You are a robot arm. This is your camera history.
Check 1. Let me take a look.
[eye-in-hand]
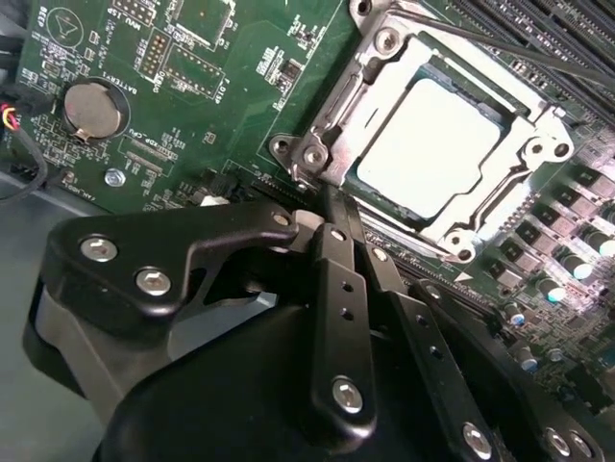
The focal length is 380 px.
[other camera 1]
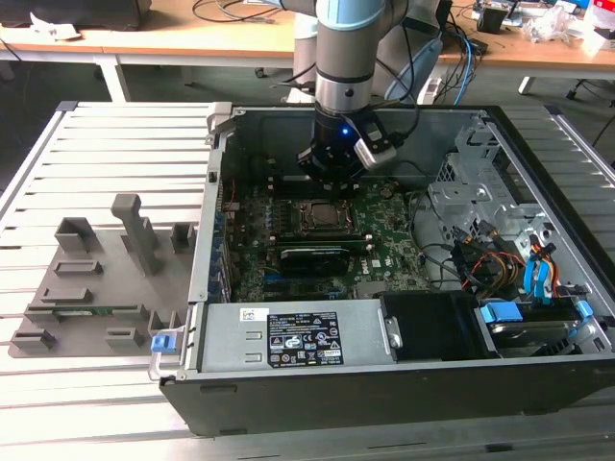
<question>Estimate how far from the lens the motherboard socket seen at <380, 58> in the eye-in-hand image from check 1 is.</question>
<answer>About 13.1 cm.</answer>
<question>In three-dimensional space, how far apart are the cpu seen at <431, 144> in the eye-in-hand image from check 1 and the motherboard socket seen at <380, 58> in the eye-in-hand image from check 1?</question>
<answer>About 3.7 cm.</answer>
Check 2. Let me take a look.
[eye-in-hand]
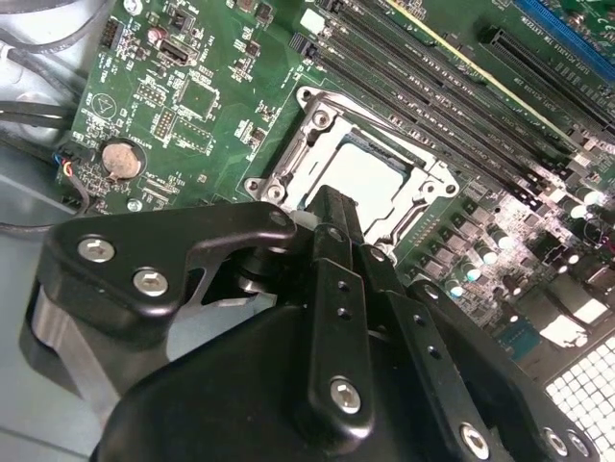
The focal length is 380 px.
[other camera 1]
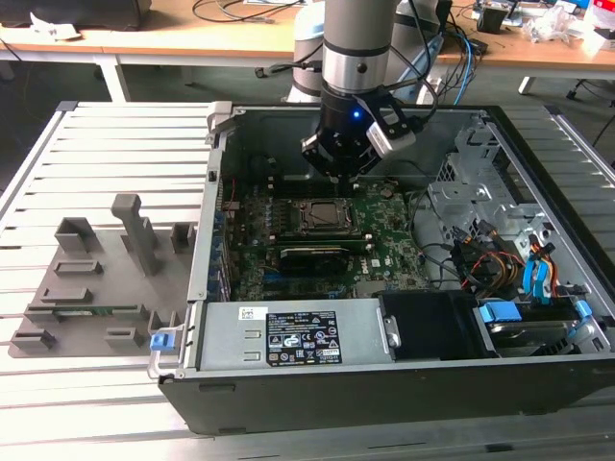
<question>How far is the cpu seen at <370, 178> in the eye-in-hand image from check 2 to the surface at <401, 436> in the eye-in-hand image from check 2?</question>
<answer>About 15.2 cm.</answer>
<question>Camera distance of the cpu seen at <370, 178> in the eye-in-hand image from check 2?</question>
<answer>About 20.4 cm.</answer>
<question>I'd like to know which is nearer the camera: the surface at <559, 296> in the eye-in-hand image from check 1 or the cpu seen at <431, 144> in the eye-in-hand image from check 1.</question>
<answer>The cpu seen at <431, 144> in the eye-in-hand image from check 1.</answer>
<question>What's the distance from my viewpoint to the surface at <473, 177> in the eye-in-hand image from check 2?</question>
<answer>About 21.2 cm.</answer>
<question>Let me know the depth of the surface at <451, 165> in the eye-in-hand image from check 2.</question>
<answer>About 20.9 cm.</answer>
